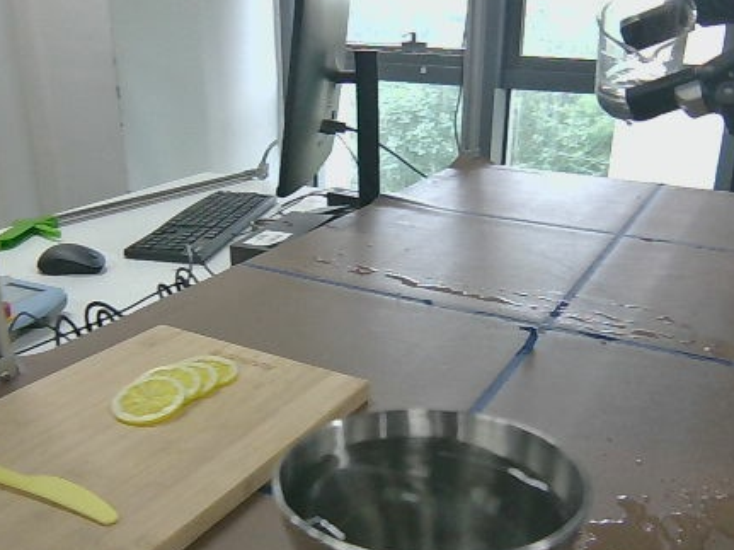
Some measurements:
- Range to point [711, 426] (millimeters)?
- Approximately 650 mm.
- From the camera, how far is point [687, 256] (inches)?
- Maybe 43.0 in.
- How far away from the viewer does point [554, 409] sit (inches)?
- Roughly 26.5 in from the viewpoint.
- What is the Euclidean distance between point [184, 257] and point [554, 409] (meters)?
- ~0.820 m
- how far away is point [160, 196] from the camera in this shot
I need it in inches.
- I'd estimate 68.7 in.
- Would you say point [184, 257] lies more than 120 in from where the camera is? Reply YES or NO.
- NO
